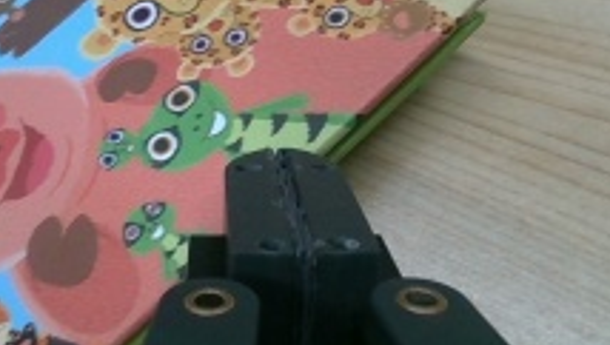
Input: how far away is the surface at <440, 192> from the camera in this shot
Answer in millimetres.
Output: 126 millimetres
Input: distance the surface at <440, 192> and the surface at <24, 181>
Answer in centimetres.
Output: 8.3 centimetres
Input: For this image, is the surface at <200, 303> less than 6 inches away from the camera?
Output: yes
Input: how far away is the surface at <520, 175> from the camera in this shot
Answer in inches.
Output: 4.9 inches
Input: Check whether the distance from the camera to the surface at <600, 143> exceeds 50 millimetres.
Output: yes
